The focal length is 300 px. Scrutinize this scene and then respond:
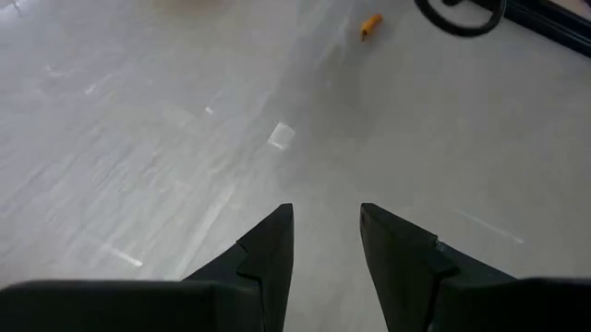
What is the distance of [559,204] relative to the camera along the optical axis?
33.2cm

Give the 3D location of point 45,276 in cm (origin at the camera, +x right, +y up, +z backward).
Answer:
(-18.1, -7.7, -21.3)

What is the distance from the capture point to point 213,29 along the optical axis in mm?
337

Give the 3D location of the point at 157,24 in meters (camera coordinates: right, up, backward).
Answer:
(-0.153, 0.158, -0.324)

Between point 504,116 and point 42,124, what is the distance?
0.50m

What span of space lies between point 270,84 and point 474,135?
9.62 inches

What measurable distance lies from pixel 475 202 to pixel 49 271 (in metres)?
0.38

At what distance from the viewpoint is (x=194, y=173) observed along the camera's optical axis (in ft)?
0.87

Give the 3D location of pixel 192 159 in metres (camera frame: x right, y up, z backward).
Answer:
(-0.095, 0.009, -0.270)

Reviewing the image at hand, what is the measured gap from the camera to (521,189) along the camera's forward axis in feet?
1.08

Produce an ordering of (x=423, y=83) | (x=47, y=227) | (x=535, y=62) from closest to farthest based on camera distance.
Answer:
1. (x=47, y=227)
2. (x=423, y=83)
3. (x=535, y=62)

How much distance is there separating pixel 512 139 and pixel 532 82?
0.403 feet

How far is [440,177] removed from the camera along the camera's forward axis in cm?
31.5

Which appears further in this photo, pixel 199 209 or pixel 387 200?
pixel 387 200

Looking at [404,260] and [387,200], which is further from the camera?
[387,200]

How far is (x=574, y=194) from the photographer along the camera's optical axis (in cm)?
34.3

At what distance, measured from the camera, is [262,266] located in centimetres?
6.2

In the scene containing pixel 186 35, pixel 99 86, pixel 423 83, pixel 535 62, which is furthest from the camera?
pixel 535 62

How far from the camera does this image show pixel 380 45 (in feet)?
1.25

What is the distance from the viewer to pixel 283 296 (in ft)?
0.28

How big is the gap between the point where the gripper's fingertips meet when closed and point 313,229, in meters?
0.16

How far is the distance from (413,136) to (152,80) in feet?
0.91

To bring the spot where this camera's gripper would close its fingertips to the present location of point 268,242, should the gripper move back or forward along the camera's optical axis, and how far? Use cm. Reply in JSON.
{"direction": "back", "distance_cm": 3.5}

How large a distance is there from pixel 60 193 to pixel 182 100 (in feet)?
0.42

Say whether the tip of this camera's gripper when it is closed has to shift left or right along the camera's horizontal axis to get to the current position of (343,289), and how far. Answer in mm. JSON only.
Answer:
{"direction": "right", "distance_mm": 28}

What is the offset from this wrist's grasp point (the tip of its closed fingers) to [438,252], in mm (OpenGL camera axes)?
(22, 0, 41)

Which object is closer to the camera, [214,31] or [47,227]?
[47,227]
